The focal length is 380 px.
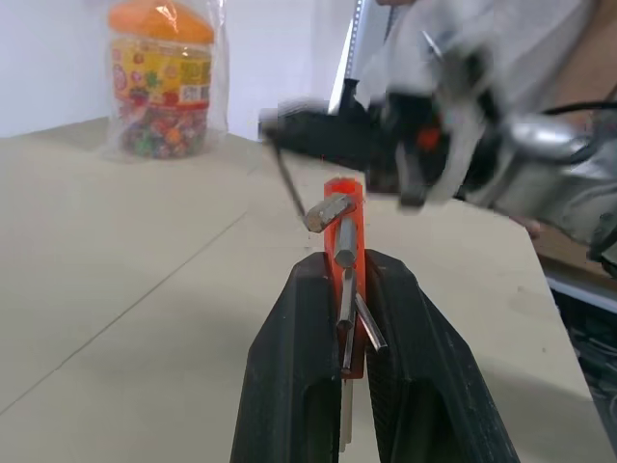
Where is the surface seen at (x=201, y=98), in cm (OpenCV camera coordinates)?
(-17.7, -22.3, 62.2)

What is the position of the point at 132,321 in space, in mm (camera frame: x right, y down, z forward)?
(-144, 71, 308)

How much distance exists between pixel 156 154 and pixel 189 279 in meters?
0.331

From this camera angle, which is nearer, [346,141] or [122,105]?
[346,141]

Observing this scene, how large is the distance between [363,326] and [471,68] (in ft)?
0.494

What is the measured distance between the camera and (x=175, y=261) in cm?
38.7

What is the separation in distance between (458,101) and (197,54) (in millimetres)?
507

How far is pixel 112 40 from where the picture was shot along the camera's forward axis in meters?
0.552

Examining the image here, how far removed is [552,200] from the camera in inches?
9.54

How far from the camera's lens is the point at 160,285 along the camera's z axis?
35.2cm

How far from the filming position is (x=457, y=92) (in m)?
0.183

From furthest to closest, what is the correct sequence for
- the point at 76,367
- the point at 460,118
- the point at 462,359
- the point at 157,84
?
the point at 157,84 > the point at 76,367 > the point at 460,118 > the point at 462,359

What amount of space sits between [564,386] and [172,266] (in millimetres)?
378

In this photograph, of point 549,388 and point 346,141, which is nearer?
point 346,141

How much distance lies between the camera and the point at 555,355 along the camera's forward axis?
36.9 centimetres

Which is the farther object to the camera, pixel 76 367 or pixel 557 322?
pixel 557 322

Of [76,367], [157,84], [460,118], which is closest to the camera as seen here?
[460,118]

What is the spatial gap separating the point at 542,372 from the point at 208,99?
599 mm

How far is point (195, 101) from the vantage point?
2.007 feet

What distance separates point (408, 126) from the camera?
0.196 metres

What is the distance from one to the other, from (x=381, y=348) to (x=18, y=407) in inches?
10.56

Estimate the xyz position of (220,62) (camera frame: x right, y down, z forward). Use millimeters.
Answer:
(-152, -293, 644)

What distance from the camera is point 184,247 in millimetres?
412
